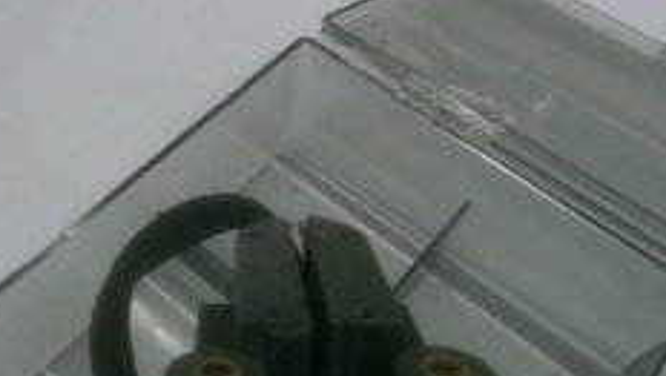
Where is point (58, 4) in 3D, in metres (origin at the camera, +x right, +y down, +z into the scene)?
(-0.107, -0.072, 0.236)

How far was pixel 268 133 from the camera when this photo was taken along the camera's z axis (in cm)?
19.0

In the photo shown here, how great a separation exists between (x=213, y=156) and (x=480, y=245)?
0.081 meters

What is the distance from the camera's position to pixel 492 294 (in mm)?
189

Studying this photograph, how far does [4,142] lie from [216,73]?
7.9 centimetres

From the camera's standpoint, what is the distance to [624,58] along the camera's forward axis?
0.255 meters

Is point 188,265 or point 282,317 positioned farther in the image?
point 188,265

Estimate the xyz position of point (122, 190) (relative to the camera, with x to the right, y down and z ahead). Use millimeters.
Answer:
(-49, 1, 140)

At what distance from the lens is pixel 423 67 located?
18.2 centimetres

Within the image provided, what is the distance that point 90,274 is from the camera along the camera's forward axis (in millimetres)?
149

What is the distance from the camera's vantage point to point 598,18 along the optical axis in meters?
0.264

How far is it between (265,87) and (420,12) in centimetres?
8.4

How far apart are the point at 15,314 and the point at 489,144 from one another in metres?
0.122

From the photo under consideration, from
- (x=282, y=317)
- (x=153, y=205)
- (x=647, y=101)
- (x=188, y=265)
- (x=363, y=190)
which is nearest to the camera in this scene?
(x=282, y=317)

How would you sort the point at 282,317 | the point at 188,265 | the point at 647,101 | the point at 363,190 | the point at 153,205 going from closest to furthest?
the point at 282,317 → the point at 153,205 → the point at 188,265 → the point at 363,190 → the point at 647,101

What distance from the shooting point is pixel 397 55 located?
180 mm

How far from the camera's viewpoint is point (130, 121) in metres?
0.210

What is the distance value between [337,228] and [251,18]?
0.547 feet

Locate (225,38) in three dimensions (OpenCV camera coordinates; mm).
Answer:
(-41, -57, 238)

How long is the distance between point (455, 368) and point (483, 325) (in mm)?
116

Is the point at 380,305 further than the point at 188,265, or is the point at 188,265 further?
the point at 188,265

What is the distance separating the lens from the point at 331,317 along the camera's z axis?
7.5cm

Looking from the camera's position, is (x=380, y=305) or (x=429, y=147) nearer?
(x=380, y=305)
